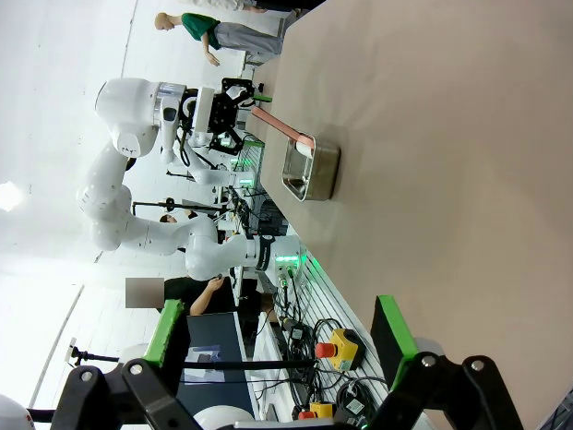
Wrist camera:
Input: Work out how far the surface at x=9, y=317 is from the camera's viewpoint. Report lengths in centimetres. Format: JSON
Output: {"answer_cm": 219.7}
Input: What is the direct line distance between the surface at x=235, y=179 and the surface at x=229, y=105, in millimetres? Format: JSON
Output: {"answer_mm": 1684}
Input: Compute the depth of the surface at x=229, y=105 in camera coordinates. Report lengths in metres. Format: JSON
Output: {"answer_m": 0.612}
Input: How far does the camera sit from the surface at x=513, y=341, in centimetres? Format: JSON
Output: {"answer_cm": 23.4}
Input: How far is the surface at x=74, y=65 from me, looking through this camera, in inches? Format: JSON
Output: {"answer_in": 119.5}
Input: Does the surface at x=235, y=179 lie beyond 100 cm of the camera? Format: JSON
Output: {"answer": true}
